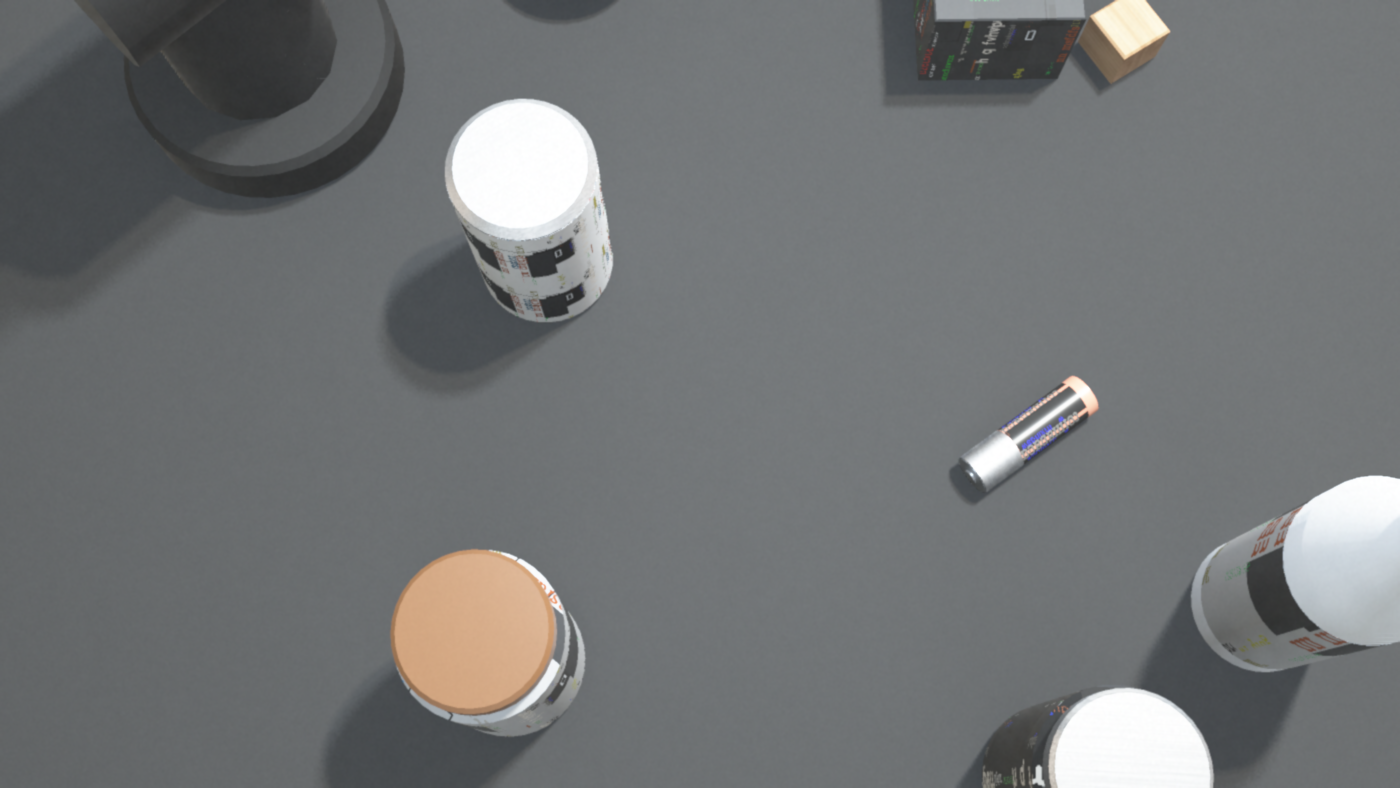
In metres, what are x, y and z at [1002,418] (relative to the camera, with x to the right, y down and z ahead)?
(0.149, 0.012, 0.749)

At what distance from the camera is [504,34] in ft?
2.642

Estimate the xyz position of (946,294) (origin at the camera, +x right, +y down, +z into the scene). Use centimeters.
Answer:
(12.4, -5.0, 76.6)

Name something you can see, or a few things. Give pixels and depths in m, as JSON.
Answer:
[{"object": "cube", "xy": [1123, 37], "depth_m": 0.771}, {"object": "can", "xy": [532, 208], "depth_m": 0.648}]

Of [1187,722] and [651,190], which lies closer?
[1187,722]

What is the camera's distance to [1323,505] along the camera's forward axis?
1.941 feet

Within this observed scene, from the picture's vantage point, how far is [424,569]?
59.9 cm

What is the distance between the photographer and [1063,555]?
0.731 meters

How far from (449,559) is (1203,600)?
1.152ft

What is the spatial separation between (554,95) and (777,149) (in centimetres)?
12.0

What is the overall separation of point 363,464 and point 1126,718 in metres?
0.377

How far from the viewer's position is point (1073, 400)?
2.393 feet

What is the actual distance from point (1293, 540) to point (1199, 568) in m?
0.128

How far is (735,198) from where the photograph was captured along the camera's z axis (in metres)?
0.780

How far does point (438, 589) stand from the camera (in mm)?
596

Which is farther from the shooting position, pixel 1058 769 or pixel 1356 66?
pixel 1356 66

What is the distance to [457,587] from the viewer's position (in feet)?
1.956

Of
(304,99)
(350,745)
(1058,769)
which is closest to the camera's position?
(1058,769)
